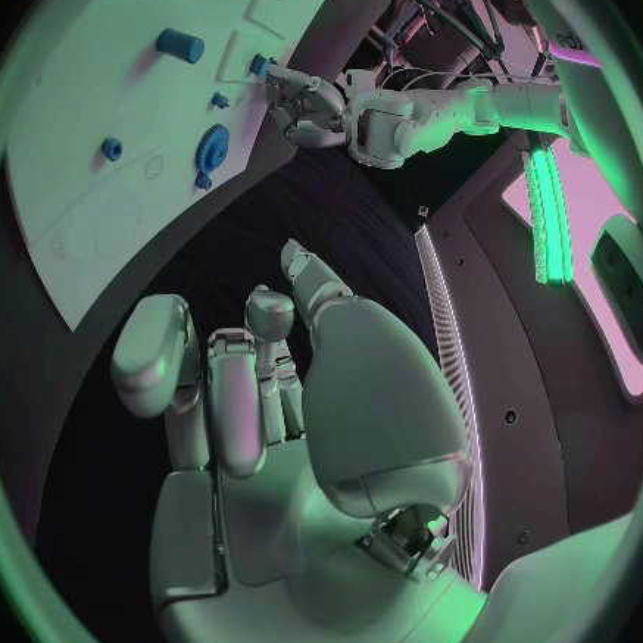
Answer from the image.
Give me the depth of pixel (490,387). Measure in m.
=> The camera is 1.087 metres from pixel (490,387).
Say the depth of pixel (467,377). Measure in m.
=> I'd say 1.261 metres.
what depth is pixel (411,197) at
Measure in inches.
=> 101.7 inches or so.
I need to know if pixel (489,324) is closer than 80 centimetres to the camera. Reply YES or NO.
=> NO
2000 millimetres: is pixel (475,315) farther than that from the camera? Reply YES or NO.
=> NO
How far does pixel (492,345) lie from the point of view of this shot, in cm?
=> It's roughly 119.6 centimetres from the lens.
